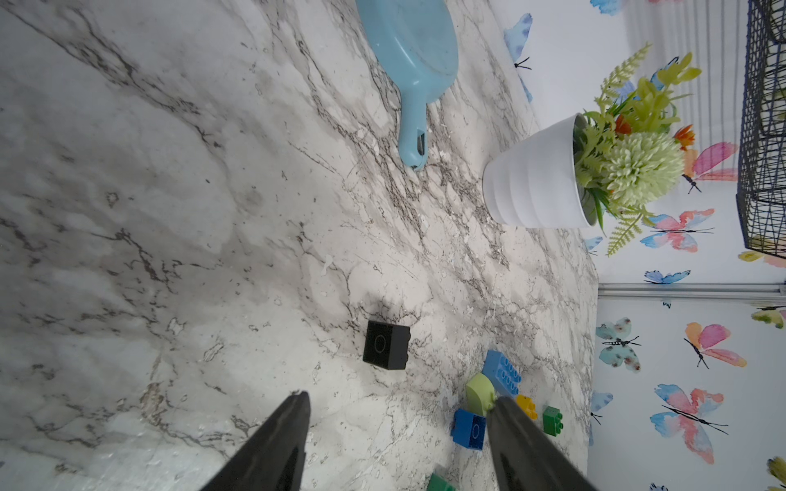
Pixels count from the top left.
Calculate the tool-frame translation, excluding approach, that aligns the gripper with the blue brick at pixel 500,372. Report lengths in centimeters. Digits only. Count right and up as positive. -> (13, -20)
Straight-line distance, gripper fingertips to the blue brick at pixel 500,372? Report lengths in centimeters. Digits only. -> 30
